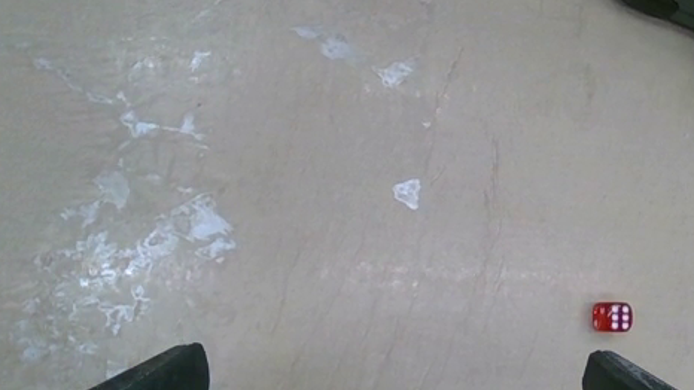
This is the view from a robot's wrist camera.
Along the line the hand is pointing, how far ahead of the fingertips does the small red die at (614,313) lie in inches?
5.7 inches forward.
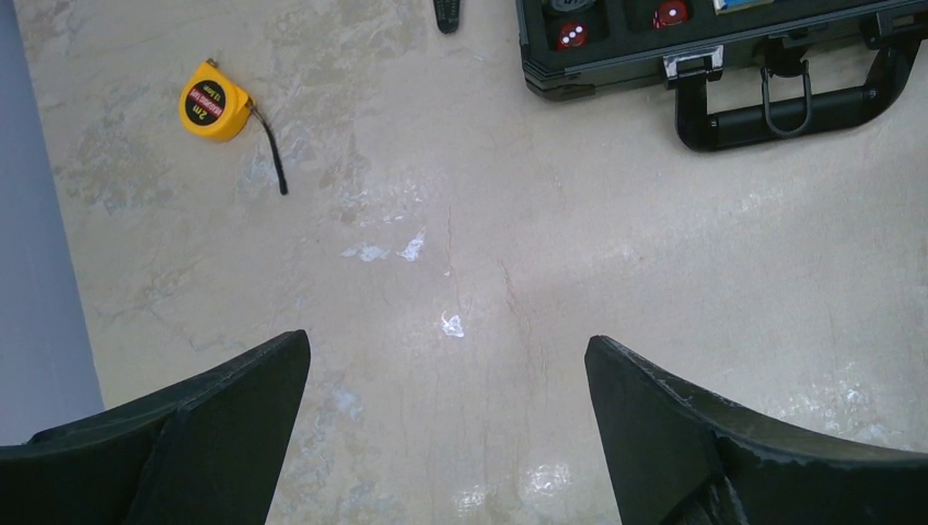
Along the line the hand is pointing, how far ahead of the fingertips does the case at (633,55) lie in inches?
8.7 inches forward.
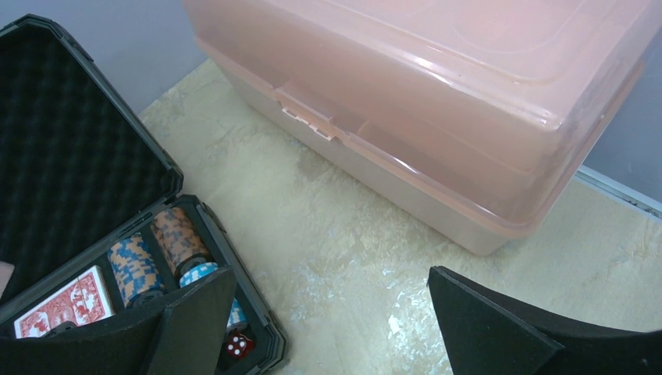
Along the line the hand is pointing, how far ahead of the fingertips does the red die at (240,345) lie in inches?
1.9 inches forward.
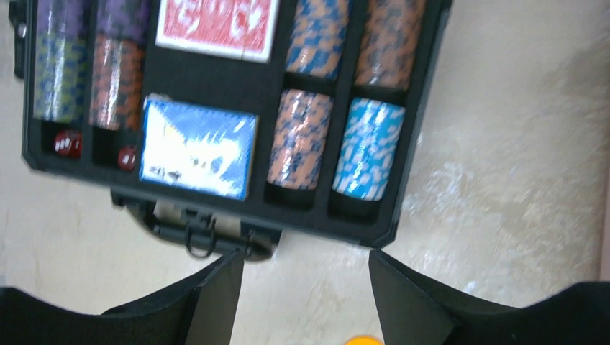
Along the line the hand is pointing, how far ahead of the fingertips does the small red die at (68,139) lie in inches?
5.7 inches forward.
